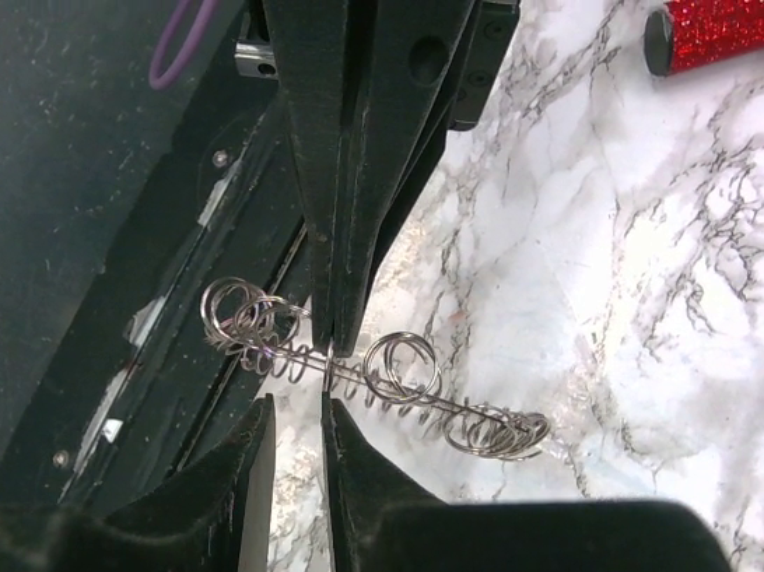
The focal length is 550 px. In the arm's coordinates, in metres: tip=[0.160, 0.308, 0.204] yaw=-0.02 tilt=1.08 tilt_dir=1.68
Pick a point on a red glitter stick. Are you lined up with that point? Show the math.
Red glitter stick: pixel (694, 34)
Spot straight below the gripper: (383, 430)
Gap right in the image ≈ 0.181 m
Gap up in the image ≈ 0.209 m
Image right, in the arm's axes = (cos(yaw), sin(yaw)) = (cos(-0.02), sin(-0.02)) = (1.000, -0.020)
Image up, in the arm's axes = (-sin(yaw), cos(yaw)) = (0.020, 1.000)
Move = gap right × image right + gap up × image up = 0.181 × (1.000, -0.020) + 0.209 × (0.020, 1.000) = (0.185, 0.205) m
New position = tip + move = (0.160, 0.308) + (0.185, 0.205) = (0.345, 0.513) m
Distance to move = √(0.185² + 0.205²) = 0.276 m
Lined up (within 0.02 m)? 0.276 ≥ 0.02, so no
